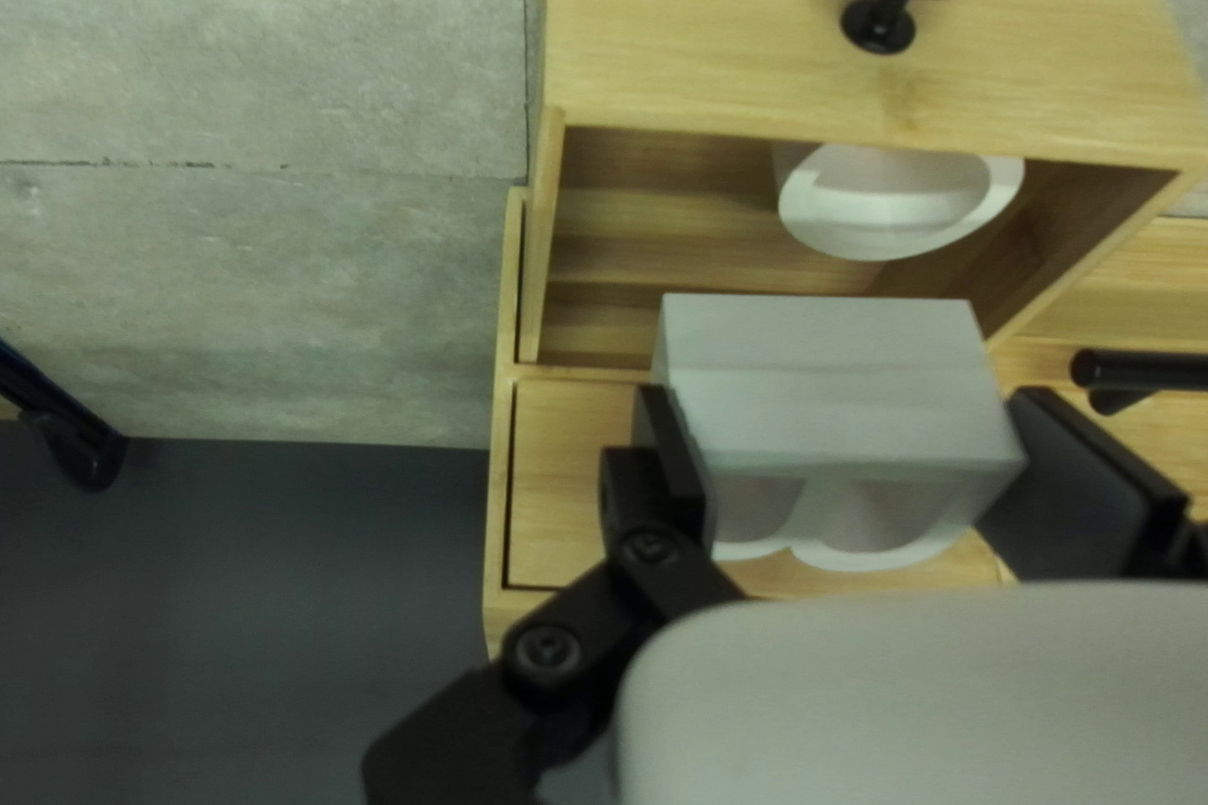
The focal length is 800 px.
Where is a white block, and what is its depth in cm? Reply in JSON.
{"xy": [837, 390], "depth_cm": 15.5}
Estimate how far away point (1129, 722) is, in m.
0.067
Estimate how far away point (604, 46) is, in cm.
18.1
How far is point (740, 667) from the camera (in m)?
0.074
